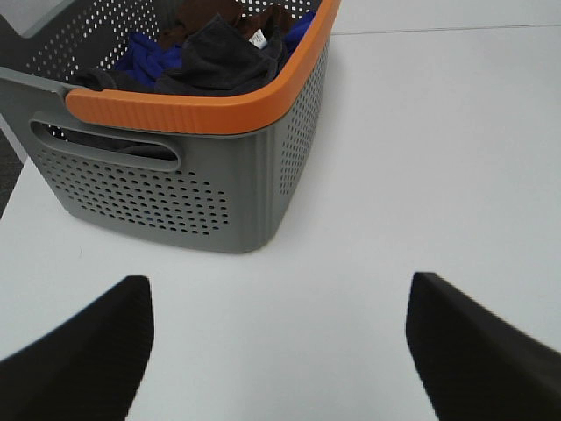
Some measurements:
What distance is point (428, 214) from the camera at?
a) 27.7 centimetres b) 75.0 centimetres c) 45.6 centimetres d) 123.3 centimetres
c
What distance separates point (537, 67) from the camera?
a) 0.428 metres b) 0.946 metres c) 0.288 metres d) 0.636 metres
d
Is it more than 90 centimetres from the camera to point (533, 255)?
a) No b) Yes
a
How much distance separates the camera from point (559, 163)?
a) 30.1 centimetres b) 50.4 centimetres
b
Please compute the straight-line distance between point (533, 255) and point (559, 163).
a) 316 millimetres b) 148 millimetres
b
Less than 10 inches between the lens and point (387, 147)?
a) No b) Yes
a
